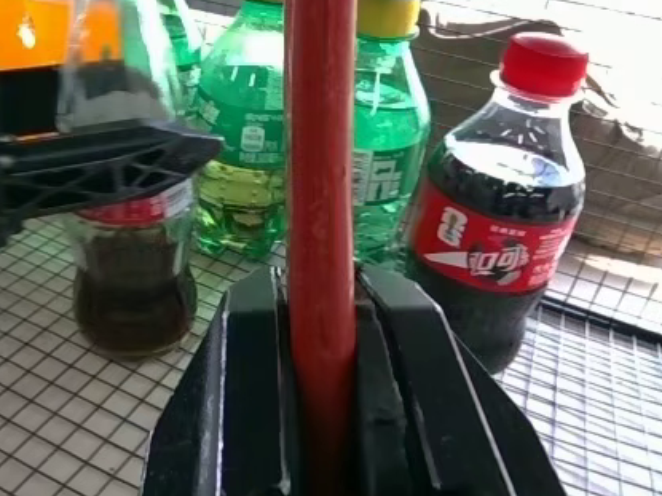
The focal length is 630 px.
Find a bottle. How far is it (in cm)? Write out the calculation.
Pixel: (501, 188)
Opposite edges: (428, 160), (573, 226)
Apparent size = sqrt((573 - 428)^2 + (226 - 160)^2) = 159 px
Physical size: about 5.9 cm
Depth = focal length * physical size / apparent size = 630 * 5.9 / 159 = 23.4 cm
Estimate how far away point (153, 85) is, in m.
0.230
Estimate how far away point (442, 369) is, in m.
0.067
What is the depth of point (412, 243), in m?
0.262
